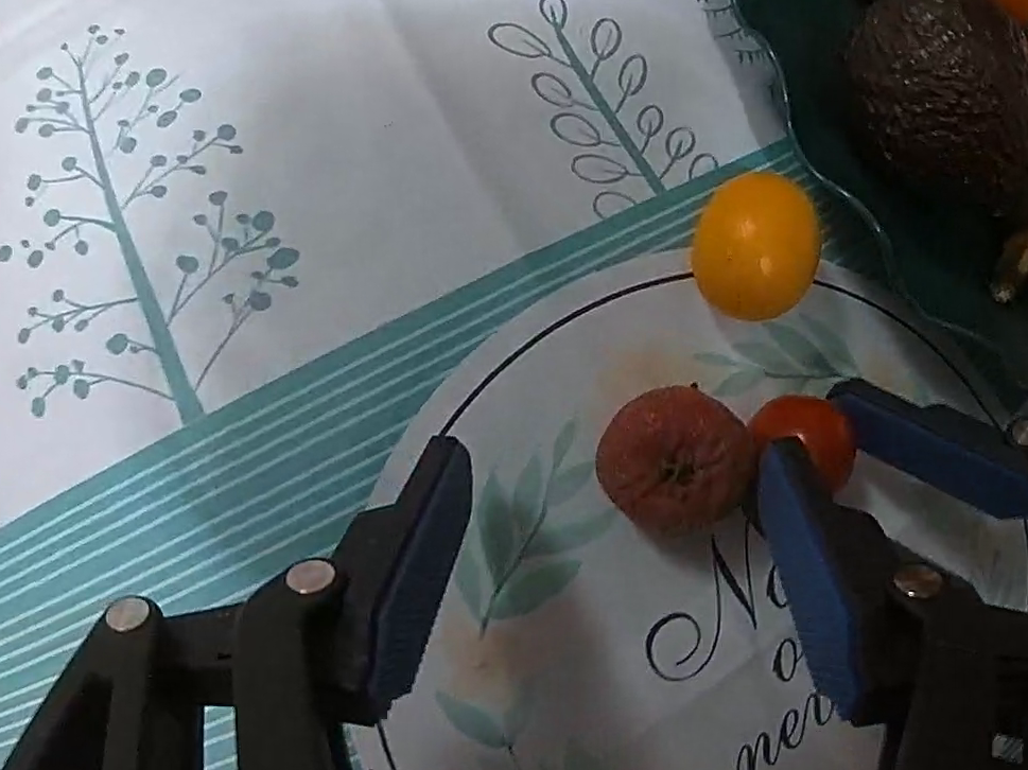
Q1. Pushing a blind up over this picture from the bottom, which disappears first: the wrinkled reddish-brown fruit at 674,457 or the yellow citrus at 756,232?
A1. the wrinkled reddish-brown fruit

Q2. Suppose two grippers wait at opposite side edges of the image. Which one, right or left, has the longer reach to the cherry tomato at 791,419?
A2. left

